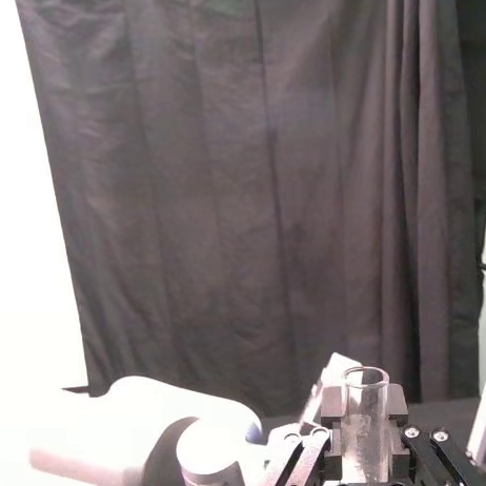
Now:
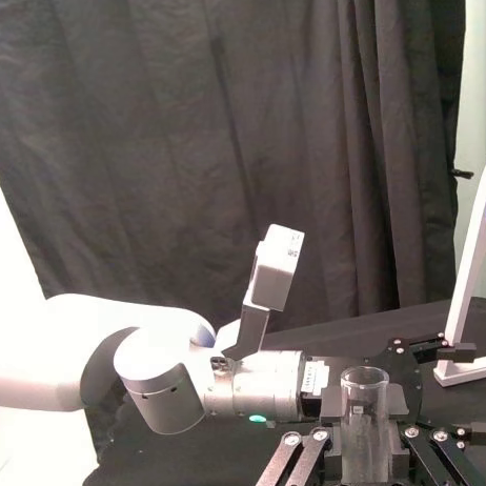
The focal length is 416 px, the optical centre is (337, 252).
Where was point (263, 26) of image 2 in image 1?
[316, 122]
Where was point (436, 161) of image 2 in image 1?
[466, 262]
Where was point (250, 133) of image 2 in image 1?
[293, 213]
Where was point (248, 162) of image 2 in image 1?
[288, 239]
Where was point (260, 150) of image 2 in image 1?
[300, 229]
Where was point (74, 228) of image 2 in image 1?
[119, 284]
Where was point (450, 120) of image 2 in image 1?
[481, 219]
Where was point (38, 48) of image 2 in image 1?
[118, 126]
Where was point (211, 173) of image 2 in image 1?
[253, 245]
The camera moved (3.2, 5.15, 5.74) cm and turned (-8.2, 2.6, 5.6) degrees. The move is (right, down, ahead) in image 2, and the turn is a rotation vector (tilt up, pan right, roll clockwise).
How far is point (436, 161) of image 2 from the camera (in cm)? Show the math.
In image 1: (466, 262)
Lens distortion: small
Without the rotation = (466, 262) rotated by (8.2, -2.6, -5.6) degrees = (444, 191)
Shift in y = 191 - 161 = 30 px
Pixels from centre = 191 - 252 = -61 px
Depth = (focal length * move down - pixels from centre * move ahead) / shift = (416 * 5.15 - (-61) * 5.74) / 30 = (2142.4 - (-350.14)) / 30 = 2492.54 / 30 = 83.1 cm
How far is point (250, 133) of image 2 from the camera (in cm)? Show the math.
In image 1: (293, 213)
Lens distortion: small
Without the rotation = (293, 213) rotated by (8.2, -2.6, -5.6) degrees = (266, 157)
Shift in y = 157 - 133 = 24 px
Pixels from centre = 157 - 252 = -95 px
Depth = (focal length * move down - pixels from centre * move ahead) / shift = (416 * 5.15 - (-95) * 5.74) / 24 = (2142.4 - (-545.3)) / 24 = 2687.7 / 24 = 112.0 cm
